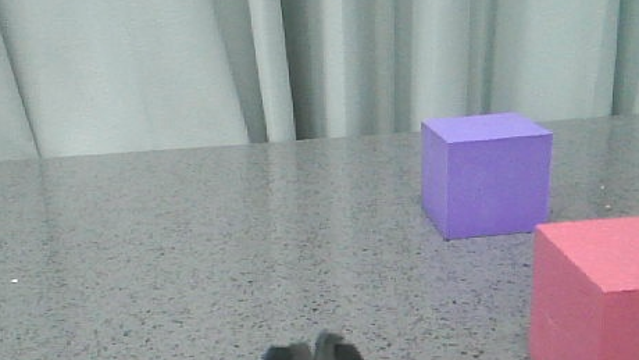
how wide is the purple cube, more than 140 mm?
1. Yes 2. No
2.
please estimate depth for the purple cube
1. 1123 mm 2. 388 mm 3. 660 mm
2.
